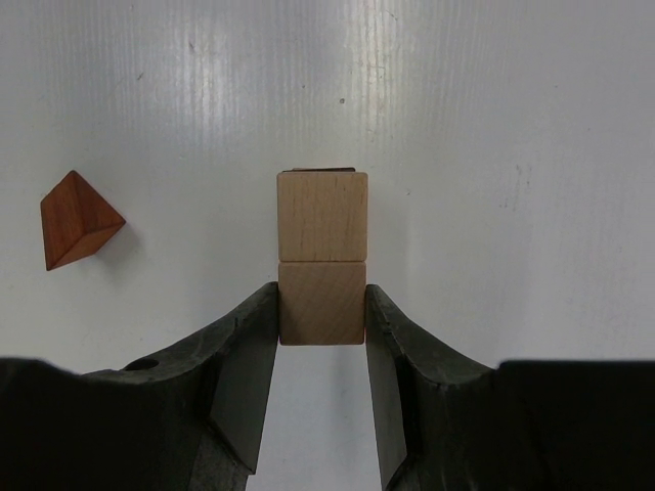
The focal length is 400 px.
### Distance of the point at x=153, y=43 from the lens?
21.6 cm

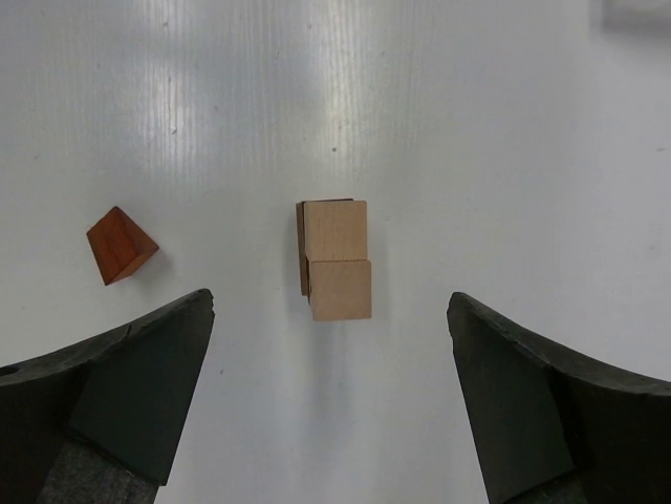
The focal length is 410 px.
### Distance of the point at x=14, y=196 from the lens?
27.6 cm

